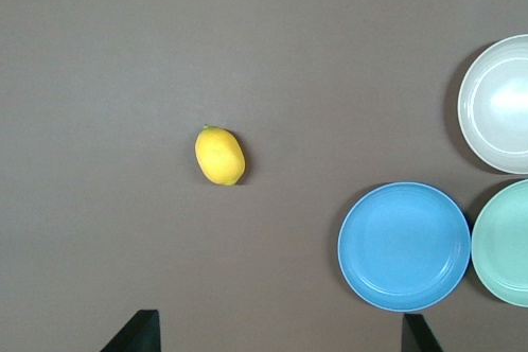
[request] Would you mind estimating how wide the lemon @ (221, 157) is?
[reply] About 60 millimetres
